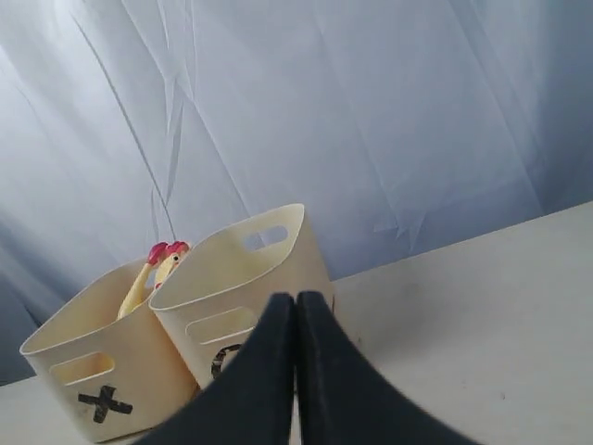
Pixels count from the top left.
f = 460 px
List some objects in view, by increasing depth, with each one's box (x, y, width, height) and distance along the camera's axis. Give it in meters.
beige plastic bin: [150, 204, 184, 184], 0.455 m
beige plastic bin: [20, 261, 176, 181], 0.524 m
rubber chicken toy: [117, 241, 73, 79], 0.720 m

